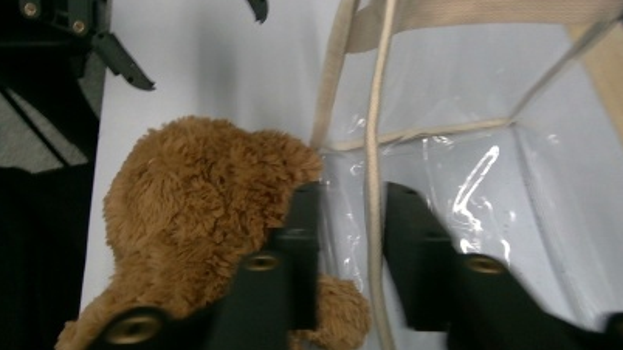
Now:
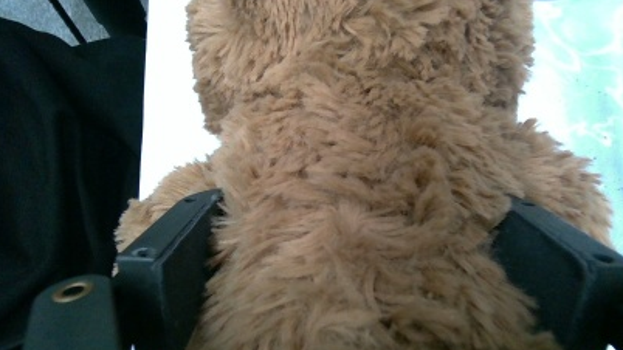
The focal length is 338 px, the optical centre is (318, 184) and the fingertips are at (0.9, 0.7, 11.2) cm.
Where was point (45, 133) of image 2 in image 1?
[16, 260]
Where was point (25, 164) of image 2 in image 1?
out of view
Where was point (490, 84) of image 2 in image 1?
[262, 238]
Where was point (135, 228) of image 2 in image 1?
[65, 344]
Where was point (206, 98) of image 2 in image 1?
[114, 249]
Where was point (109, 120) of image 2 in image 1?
[65, 238]
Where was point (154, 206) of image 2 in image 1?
[79, 327]
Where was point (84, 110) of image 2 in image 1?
[47, 235]
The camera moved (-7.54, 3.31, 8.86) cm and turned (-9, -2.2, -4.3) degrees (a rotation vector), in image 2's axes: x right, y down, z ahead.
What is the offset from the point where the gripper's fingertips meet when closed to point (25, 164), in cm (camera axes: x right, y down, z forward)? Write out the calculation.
Match in image 1: out of view, so can't triangulate
Depth ≈ 22.9 cm
Right of the camera ≈ -20.1 cm
Down from the camera ≈ -1.3 cm
From the fingertips = (right, down, depth) − fingertips = (-20.1, -1.3, 22.9) − (0.9, 0.7, 11.2) = (-21.0, -2.0, 11.7) cm
Would the fingertips close on that exact spot? no
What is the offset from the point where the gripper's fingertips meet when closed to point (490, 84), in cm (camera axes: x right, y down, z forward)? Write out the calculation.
Match in image 1: (262, 238)
Lens distortion: small
With the camera's turn undone = (262, 238) rotated by (9, 2.2, 4.3) degrees = (274, 181)
Parallax in x = 274 − 490 = -216 px
Pixels from centre = 274 − 318 = -44 px
Depth = (focal length × move right − pixels from centre × move ahead) ÷ parallax = (338 × (-7.54) − (-44) × 8.86) ÷ (-216) = (-2548.52 − (-389.84)) ÷ (-216) = -2158.68 ÷ (-216) = 10.0 cm
Right of the camera = (x − centre x) × depth ÷ focal length = (490 − 318) × 10.0 ÷ 338 = 5.1 cm
Down from the camera = (y − centre y) × depth ÷ focal length = (84 − 184) × 10.0 ÷ 338 = -3.0 cm
From the fingertips = (right, down, depth) − fingertips = (5.1, -3.0, 10.0) − (0.9, 0.7, 11.2) = (4.2, -3.7, -1.2) cm
Would the fingertips close on that exact spot? no
